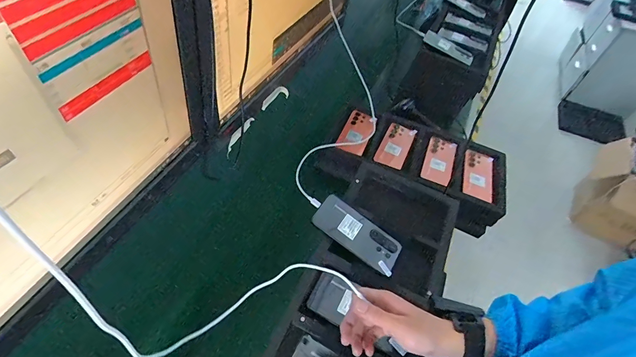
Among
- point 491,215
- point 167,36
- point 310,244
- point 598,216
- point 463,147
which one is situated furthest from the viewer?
point 598,216

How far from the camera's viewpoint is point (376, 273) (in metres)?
0.584

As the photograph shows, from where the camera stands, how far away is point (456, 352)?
387mm

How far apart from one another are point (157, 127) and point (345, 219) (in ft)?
1.332

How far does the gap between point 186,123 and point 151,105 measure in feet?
0.203

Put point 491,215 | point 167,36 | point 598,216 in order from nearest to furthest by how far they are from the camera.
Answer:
point 167,36 → point 491,215 → point 598,216

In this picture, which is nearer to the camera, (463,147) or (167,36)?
(167,36)

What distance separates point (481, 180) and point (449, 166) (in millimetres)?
88

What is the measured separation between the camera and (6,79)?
16.0 centimetres

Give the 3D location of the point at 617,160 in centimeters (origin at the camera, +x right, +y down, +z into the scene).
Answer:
(113.9, -6.7, 125.8)

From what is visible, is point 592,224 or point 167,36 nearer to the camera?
point 167,36

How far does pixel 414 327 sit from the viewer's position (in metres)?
0.393

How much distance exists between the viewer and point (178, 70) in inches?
10.89

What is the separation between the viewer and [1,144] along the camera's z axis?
175 mm

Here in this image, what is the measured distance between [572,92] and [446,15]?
3.711 ft

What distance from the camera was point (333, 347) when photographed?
0.514 m

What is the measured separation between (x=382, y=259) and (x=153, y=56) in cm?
49.1

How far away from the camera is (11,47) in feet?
0.507

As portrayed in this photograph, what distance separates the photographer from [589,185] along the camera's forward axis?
52.52 inches

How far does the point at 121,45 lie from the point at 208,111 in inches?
5.50

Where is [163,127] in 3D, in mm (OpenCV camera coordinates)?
(-139, -46, 297)

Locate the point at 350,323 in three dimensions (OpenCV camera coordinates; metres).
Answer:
(0.043, 0.193, 0.441)
